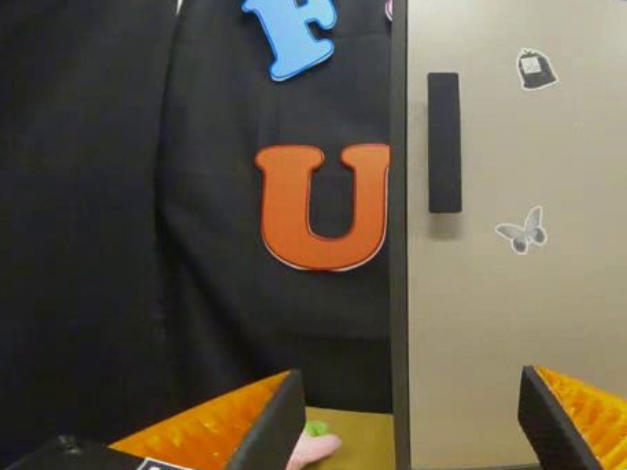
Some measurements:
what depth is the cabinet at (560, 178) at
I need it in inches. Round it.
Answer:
15 in
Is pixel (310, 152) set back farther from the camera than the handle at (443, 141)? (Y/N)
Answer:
Y
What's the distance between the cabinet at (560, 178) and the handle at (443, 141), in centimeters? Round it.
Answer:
12 cm
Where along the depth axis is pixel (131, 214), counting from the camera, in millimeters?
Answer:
888 mm
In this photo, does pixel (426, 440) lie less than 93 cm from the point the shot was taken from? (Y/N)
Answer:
Y
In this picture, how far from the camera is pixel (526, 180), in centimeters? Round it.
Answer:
38 cm
